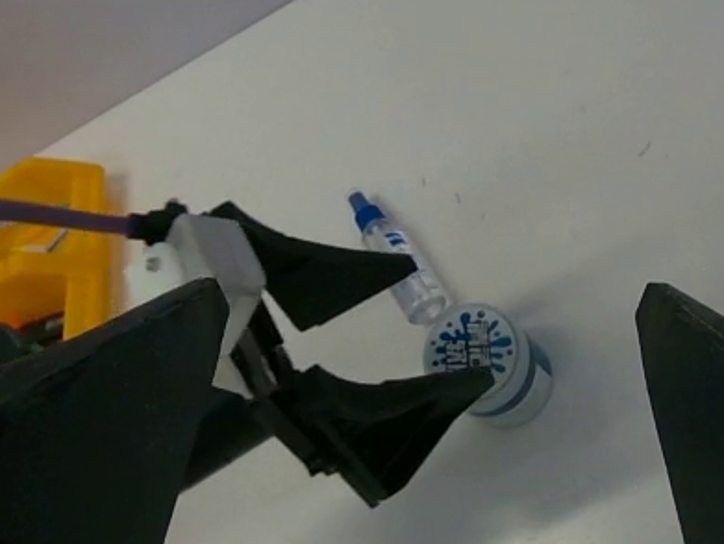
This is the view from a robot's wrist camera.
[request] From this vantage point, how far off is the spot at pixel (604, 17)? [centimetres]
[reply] Around 56.6 cm.
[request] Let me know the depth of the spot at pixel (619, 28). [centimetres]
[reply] Around 55.6 cm.
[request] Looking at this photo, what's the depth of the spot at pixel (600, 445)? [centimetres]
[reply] Around 45.1 cm.
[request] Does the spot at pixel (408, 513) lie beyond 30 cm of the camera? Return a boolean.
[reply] True
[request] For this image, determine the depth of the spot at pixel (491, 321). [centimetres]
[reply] Around 44.3 cm.
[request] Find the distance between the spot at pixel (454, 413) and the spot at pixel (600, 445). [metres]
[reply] Around 0.138 m.
